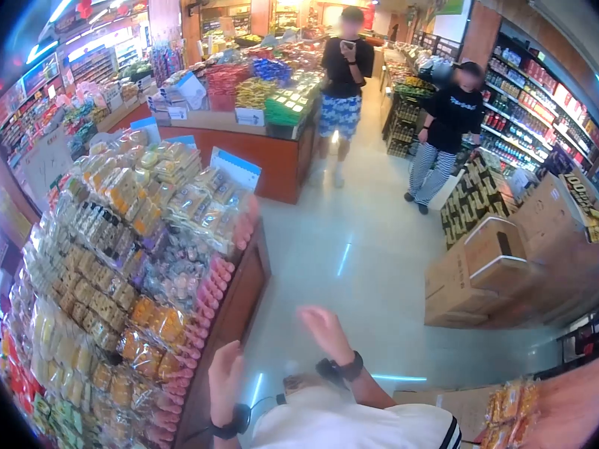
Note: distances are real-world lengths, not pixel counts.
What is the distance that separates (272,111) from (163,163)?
96.1 cm

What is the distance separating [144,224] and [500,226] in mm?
1709

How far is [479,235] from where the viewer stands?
3.376 ft

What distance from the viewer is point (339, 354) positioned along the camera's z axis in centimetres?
37.2

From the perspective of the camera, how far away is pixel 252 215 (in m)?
1.06

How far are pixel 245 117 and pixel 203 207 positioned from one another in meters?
0.97

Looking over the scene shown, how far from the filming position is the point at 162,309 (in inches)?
25.71

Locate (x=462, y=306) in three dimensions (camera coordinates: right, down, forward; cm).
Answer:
(100.1, 51.8, 109.3)

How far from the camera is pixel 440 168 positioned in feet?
6.08

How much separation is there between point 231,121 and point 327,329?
1.66m

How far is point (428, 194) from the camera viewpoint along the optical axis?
2237mm

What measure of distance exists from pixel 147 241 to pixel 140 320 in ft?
0.95

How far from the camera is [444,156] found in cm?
175.8

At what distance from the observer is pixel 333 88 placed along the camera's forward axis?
5.539 feet

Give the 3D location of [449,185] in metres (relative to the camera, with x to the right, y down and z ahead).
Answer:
(2.272, -0.587, 2.920)

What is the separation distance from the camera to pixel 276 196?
85.35 inches

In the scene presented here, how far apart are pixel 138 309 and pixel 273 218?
1.66 metres

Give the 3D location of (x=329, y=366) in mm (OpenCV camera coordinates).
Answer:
(58, 293, 407)
